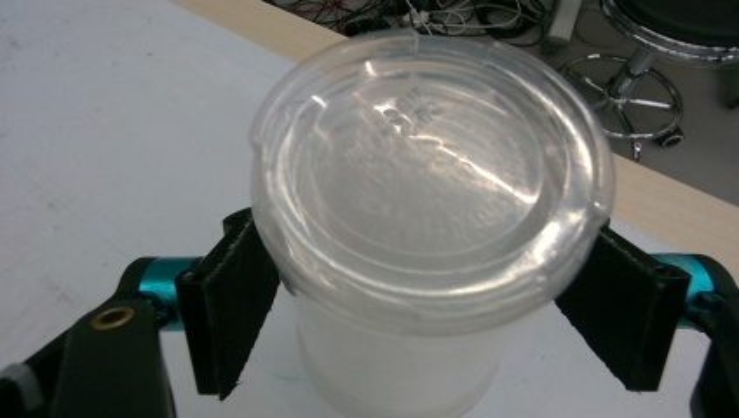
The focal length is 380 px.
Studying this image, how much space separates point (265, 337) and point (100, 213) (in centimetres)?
15.2

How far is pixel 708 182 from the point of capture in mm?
1073

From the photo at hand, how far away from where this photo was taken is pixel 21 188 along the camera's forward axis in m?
0.273

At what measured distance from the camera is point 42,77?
1.094 feet

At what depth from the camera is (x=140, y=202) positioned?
26.5 centimetres

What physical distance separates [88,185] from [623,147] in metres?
1.214

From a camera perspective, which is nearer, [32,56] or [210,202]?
[210,202]

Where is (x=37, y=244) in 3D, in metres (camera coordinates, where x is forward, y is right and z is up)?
(0.250, -0.220, -0.024)

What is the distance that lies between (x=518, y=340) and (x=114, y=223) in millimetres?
271

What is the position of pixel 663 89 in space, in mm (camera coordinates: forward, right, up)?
(1089, 853, 345)

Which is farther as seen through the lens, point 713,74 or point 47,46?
point 713,74

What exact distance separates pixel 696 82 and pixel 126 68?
1.638 meters

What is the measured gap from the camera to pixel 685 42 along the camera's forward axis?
70.9cm

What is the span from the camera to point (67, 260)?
0.800 feet

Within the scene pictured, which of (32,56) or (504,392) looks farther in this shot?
(32,56)

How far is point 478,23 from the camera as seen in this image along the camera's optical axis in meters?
1.435

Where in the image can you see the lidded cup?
[427,199]

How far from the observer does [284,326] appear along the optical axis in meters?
0.220
